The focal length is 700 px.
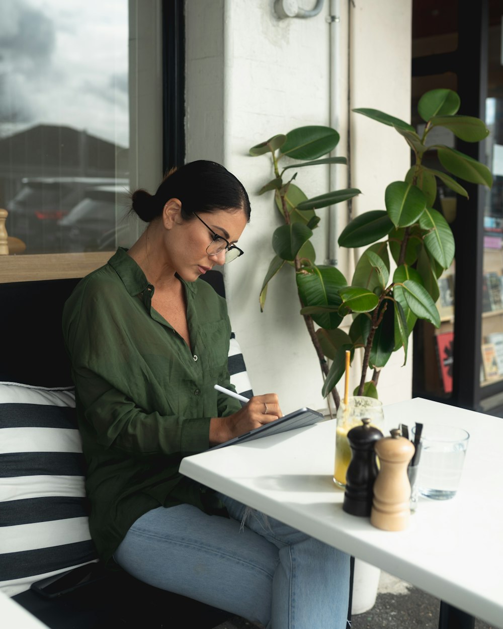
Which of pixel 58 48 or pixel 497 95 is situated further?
pixel 497 95

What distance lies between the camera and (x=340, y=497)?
1.17 m

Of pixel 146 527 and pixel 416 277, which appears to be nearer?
pixel 146 527

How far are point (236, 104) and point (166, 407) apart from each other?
4.09 ft

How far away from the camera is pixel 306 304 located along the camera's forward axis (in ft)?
7.80

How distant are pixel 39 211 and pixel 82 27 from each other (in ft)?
2.00

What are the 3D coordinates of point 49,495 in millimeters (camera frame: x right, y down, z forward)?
(-457, 409, 1581)

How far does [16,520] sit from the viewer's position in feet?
4.99

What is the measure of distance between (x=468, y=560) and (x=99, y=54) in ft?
6.40

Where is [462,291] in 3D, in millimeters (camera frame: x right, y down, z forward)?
(1112, -121, 3693)

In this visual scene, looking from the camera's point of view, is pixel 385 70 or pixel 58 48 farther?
pixel 385 70

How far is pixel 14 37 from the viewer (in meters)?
2.06

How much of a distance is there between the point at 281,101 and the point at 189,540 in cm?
170

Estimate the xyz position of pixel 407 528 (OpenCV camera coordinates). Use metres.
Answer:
(0.24, 0.33, 1.07)

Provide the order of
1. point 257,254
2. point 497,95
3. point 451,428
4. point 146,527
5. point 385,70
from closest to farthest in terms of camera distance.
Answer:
point 451,428 < point 146,527 < point 257,254 < point 385,70 < point 497,95

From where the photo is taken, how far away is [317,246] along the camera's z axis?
2812mm

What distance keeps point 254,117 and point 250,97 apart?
2.8 inches

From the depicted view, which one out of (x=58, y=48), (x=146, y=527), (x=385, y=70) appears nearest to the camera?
(x=146, y=527)

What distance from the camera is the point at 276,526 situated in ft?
4.86

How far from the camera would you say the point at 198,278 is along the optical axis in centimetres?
202

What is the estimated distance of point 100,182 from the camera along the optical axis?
235 cm

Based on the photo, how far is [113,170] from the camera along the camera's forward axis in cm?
238

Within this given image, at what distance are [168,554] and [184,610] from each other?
0.14m
